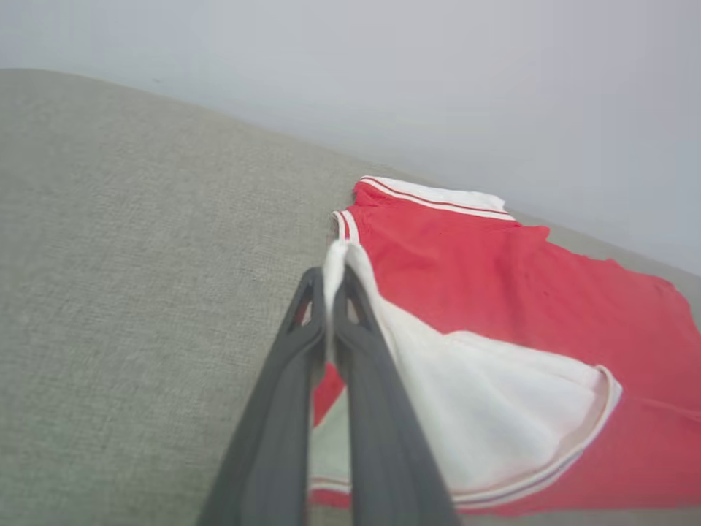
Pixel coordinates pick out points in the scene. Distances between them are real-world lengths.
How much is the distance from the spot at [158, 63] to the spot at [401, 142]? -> The distance is about 0.366 m.
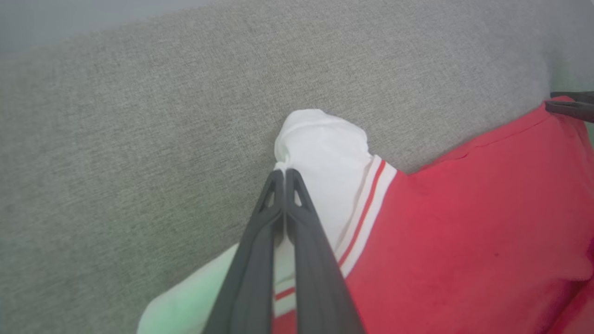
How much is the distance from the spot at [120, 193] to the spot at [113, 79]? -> The distance is about 0.074 m.
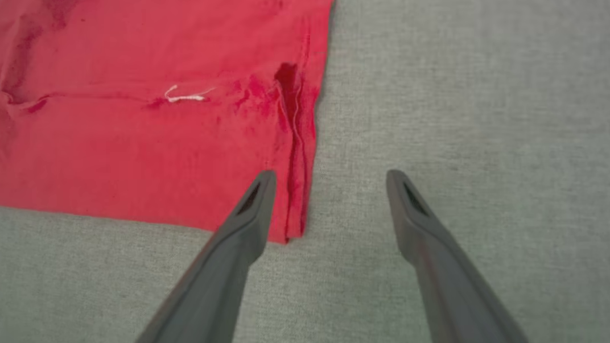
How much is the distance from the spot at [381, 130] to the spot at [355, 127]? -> The distance is about 0.015 m.
